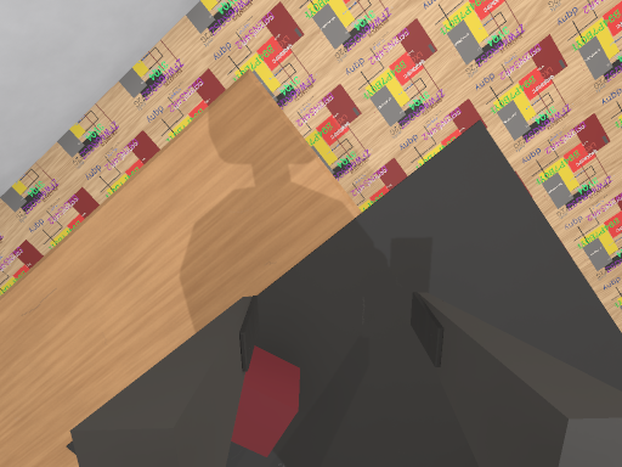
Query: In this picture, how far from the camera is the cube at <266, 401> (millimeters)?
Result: The camera is 142 millimeters from the cube at <266, 401>.
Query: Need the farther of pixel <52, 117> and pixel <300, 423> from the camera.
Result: Pixel <52, 117> sits farther back.
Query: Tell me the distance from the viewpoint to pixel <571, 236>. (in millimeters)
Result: I'd estimate 783 millimeters.
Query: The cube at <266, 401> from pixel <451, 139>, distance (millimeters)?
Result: 727 millimeters
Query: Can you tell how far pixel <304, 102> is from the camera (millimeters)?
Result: About 710 millimeters.
